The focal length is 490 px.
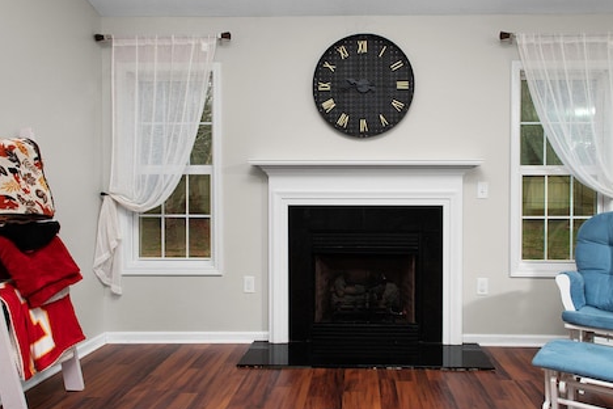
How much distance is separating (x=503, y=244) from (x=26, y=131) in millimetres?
3218

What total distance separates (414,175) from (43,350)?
8.33 ft

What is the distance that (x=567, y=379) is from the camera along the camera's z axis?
2315 millimetres

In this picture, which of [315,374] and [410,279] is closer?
[315,374]

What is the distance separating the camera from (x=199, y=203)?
3.86 metres

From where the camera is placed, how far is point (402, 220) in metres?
3.59

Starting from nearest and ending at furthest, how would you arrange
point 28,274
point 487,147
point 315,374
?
point 28,274
point 315,374
point 487,147

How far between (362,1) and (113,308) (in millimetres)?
2943

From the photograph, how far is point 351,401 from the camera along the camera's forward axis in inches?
102

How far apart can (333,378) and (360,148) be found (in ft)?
5.45

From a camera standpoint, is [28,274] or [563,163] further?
[563,163]

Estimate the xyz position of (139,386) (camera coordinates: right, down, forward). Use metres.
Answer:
(-0.98, 1.07, 2.91)

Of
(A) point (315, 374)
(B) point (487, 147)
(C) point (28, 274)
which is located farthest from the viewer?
(B) point (487, 147)

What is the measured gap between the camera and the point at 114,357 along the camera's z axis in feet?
11.4

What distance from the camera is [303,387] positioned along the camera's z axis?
2.82 m

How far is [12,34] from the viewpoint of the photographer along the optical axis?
2.87 m

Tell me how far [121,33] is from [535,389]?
12.3ft

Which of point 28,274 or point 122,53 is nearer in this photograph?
point 28,274

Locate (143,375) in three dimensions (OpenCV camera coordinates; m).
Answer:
(-1.01, 1.07, 3.08)

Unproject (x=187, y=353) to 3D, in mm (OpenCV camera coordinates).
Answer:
(-841, 1062, 3516)

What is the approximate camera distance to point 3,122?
110 inches

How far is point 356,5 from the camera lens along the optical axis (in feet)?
11.7

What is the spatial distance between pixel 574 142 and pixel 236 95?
2.52 meters
